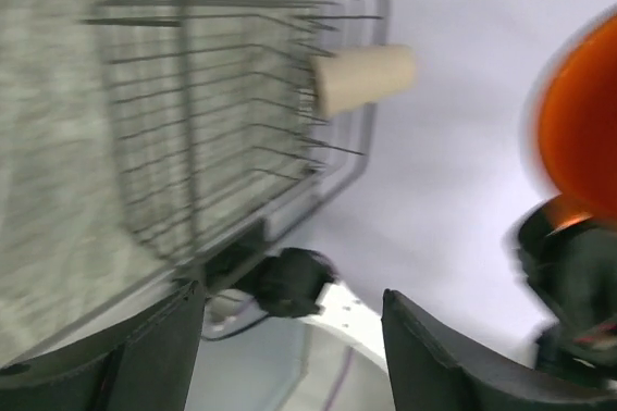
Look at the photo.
Pulling the orange mug toward the side edge of the photo it's farthest from: right or left? Return JSON. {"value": "left"}
Suppose a hand presses on the camera-view right side of the orange mug and shoves it sideways; will the orange mug go away from the gripper or toward the gripper? Return JSON. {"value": "toward the gripper"}
